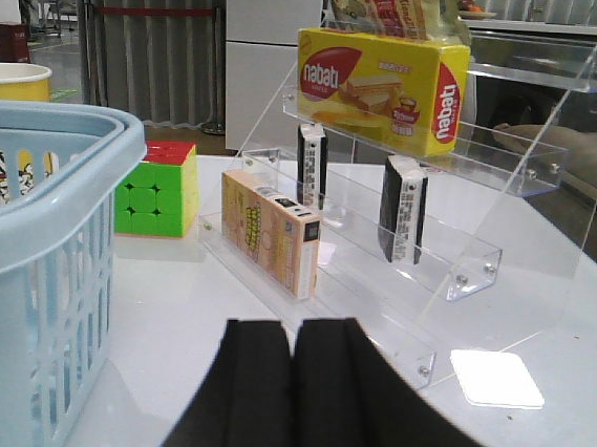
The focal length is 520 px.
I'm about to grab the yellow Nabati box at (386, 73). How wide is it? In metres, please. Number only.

0.091

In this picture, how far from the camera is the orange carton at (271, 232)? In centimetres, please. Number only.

50.3

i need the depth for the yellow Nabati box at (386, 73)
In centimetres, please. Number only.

45.9

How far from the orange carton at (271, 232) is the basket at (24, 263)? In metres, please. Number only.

0.317

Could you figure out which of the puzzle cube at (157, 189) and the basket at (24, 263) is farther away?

puzzle cube

